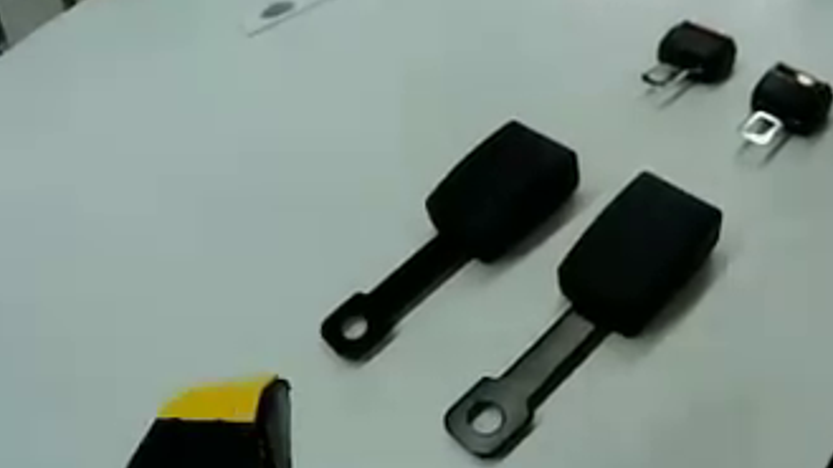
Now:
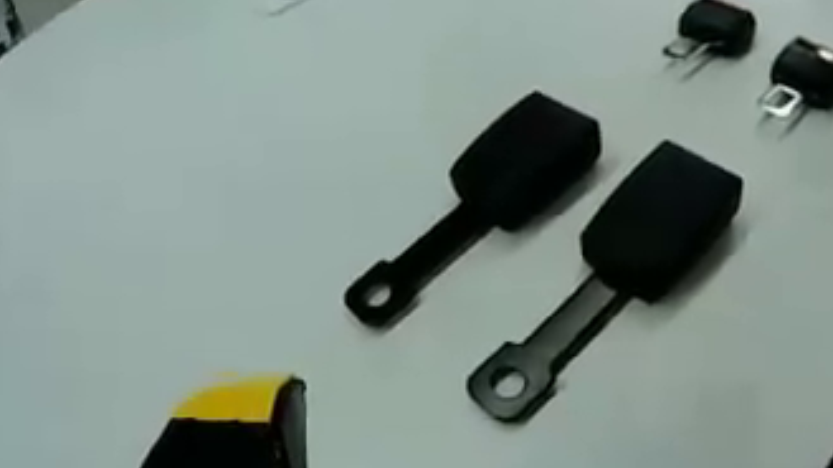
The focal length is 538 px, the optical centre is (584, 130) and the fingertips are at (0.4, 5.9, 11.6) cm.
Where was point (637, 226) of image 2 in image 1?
[615, 259]
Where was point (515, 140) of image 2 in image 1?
[491, 171]
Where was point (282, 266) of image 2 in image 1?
[259, 293]
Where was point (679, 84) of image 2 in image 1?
[658, 112]
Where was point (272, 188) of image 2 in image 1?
[248, 213]
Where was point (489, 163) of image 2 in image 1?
[466, 194]
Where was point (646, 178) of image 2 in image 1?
[624, 210]
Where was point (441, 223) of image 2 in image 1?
[418, 255]
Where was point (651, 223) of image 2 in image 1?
[630, 256]
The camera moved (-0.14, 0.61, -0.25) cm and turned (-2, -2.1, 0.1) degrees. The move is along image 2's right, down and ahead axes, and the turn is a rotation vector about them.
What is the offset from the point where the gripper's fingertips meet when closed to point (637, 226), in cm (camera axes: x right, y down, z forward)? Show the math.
Match in image 1: (615, 259)
Lens distortion: too large to triangulate
Depth by eye ≈ 23.4 cm
Right of the camera = (x − centre x) × depth / focal length = (637 − 584) × 23.4 / 538 = 2.3 cm
Down from the camera = (y − centre y) × depth / focal length = (226 − 130) × 23.4 / 538 = 4.2 cm
From the fingertips = (right, down, depth) − fingertips = (2.3, 4.2, 23.4) − (0.4, 5.9, 11.6) = (1.9, -1.7, 11.8) cm
Between the fingers? no
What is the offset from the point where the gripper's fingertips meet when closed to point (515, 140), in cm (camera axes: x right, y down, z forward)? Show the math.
Match in image 1: (491, 171)
Lens distortion: too large to triangulate
Depth by eye ≈ 27.3 cm
Right of the camera = (x − centre x) × depth / focal length = (515 − 584) × 27.3 / 538 = -3.5 cm
Down from the camera = (y − centre y) × depth / focal length = (140 − 130) × 27.3 / 538 = 0.5 cm
From the fingertips = (right, down, depth) − fingertips = (-3.5, 0.5, 27.3) − (0.4, 5.9, 11.6) = (-3.9, -5.4, 15.7) cm
Between the fingers? no
